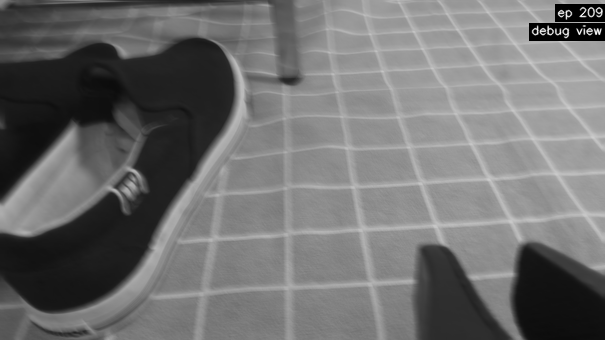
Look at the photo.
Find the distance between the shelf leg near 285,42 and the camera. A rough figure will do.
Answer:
41 cm
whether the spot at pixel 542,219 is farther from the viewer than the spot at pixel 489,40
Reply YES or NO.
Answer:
NO
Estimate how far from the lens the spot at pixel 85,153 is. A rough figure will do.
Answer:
30 cm
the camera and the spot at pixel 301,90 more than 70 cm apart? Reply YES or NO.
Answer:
NO
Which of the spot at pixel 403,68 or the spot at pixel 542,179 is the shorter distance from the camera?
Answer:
The spot at pixel 542,179
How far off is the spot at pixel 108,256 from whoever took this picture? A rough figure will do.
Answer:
23 cm
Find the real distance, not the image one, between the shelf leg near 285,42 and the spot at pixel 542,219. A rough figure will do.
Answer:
27 cm
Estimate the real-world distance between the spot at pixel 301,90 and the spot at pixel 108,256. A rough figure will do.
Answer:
26 cm
